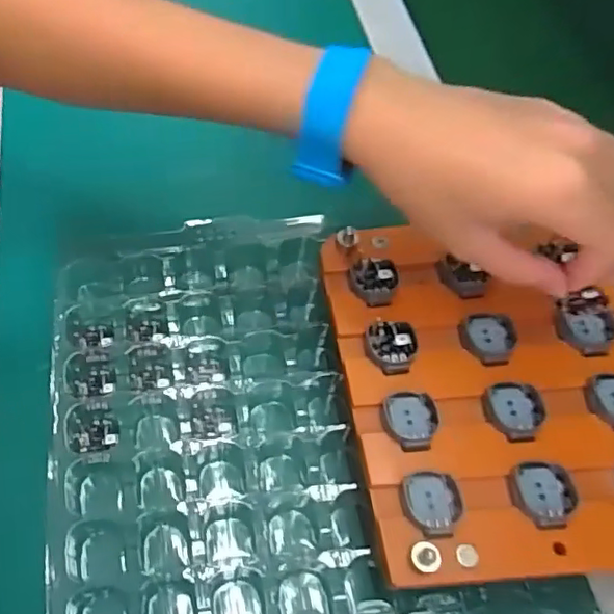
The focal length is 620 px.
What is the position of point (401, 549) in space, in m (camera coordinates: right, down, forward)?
(0.039, 0.109, 0.284)

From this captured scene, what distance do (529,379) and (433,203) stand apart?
112 millimetres

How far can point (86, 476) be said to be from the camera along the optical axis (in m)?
0.315

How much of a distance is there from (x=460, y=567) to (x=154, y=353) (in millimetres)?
195

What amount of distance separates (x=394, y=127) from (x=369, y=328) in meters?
0.110

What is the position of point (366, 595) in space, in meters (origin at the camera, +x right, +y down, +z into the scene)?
(0.027, 0.146, 0.317)

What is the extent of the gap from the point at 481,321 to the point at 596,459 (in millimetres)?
83

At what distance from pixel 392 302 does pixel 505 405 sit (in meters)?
0.076

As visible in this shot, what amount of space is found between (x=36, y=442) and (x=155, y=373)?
9.5cm

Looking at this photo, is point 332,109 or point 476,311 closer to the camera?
point 332,109

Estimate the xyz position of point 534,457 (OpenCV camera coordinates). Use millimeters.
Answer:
(103, 72, 315)

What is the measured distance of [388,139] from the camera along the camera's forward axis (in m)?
0.274

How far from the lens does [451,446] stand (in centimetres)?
31.5

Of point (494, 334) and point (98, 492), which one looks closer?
point (98, 492)

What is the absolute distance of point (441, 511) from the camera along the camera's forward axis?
296 mm

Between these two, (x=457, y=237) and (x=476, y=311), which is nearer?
(x=457, y=237)

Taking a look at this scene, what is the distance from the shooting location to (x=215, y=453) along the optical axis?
0.336 m

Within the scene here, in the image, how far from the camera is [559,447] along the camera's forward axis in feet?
1.048

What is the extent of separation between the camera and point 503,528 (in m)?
0.296

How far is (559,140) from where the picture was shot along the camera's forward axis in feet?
0.872

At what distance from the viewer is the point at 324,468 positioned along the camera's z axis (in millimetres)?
344
